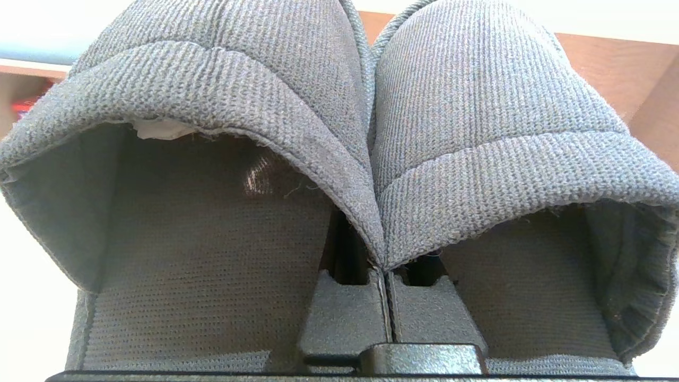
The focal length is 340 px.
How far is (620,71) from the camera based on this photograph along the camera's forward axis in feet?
3.839

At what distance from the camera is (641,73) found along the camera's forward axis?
1170 mm

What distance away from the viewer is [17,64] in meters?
0.708

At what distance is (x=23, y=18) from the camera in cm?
67.0

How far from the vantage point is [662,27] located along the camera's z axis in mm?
607

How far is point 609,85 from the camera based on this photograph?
120.3 cm

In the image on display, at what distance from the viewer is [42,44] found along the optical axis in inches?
27.35
